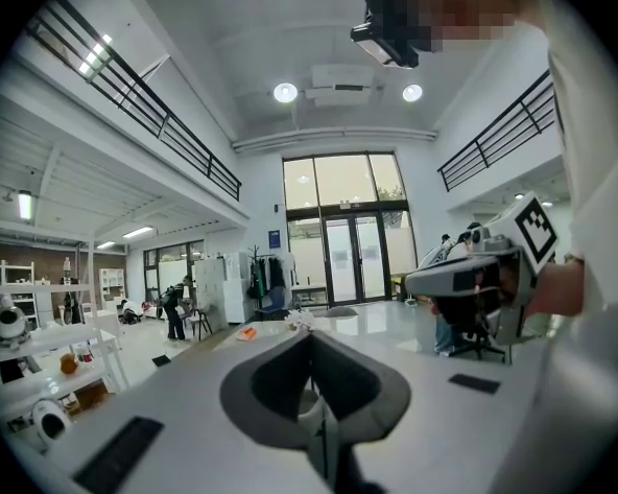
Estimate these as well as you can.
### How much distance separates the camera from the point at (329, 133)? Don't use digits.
Three hundred ninety-six centimetres

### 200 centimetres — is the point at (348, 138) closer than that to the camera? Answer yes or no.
No

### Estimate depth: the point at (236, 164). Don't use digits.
Four hundred nineteen centimetres

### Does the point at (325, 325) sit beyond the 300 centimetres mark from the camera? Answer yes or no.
No

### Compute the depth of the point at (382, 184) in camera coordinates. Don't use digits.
Four hundred twenty-nine centimetres

